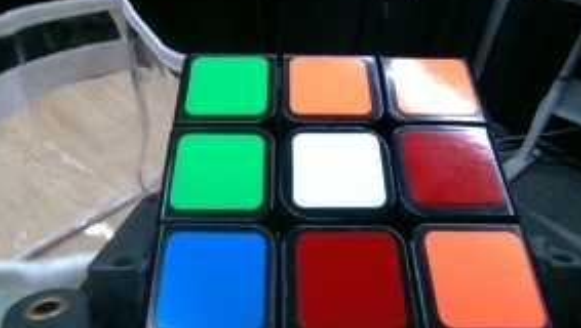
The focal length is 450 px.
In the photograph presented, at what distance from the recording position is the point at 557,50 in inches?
69.30

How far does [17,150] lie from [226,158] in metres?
0.519

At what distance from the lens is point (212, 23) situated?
1550mm

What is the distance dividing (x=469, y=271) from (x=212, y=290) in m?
0.038

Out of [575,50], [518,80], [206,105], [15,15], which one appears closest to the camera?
[206,105]

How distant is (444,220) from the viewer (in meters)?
0.072

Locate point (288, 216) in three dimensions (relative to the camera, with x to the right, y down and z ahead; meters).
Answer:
(0.000, 0.008, 0.072)

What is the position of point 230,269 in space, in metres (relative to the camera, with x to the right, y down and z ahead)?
(-0.009, 0.016, 0.066)

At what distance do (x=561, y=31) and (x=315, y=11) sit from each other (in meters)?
0.972

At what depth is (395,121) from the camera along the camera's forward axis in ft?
0.270

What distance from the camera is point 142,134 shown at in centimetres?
42.1

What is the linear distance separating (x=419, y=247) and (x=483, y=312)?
0.49 inches

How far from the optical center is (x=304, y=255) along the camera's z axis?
0.220 ft

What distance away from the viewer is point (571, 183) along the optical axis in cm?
175.9

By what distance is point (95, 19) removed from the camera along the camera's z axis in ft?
1.102

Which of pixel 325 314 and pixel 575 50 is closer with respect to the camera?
pixel 325 314

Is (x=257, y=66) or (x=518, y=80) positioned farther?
(x=518, y=80)

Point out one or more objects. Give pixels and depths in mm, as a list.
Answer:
- cube (339, 199): 73 mm
